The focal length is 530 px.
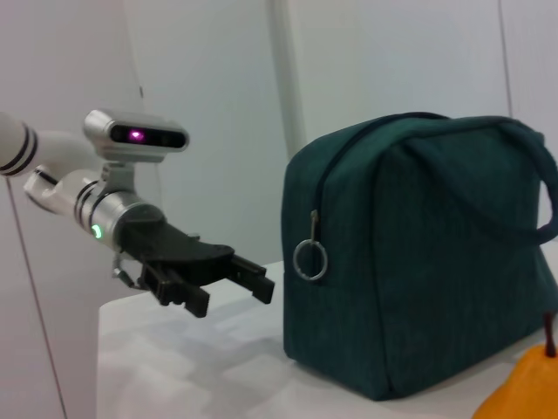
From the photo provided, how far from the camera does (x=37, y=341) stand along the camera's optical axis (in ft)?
4.527

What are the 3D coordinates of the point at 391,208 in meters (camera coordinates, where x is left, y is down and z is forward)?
(-0.077, -0.002, 0.380)

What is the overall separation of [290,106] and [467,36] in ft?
2.041

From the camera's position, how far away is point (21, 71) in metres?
1.297

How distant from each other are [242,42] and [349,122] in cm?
39.5

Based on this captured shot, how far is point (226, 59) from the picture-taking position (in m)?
1.290

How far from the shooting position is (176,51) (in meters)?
1.292

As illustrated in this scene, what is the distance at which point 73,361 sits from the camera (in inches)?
55.33

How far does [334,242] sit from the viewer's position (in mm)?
404

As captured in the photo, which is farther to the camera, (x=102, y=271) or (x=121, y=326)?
(x=102, y=271)

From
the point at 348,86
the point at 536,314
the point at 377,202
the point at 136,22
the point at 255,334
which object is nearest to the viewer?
the point at 377,202

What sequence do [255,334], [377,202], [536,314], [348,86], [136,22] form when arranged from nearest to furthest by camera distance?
[377,202]
[536,314]
[255,334]
[348,86]
[136,22]

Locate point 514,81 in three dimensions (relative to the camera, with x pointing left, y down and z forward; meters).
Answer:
(-0.291, -0.164, 0.674)

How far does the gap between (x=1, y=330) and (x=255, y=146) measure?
0.799 metres

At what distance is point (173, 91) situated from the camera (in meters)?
1.313

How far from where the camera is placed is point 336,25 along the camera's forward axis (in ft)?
3.373

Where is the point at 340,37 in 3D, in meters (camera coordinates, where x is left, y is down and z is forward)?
(-0.107, -0.335, 1.022)

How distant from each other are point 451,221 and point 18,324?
50.71 inches

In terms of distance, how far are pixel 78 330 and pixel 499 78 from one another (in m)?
1.192

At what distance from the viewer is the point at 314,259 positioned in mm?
428

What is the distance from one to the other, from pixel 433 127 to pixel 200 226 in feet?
3.457

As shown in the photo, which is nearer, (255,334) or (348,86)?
(255,334)

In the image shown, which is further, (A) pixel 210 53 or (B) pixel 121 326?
(A) pixel 210 53
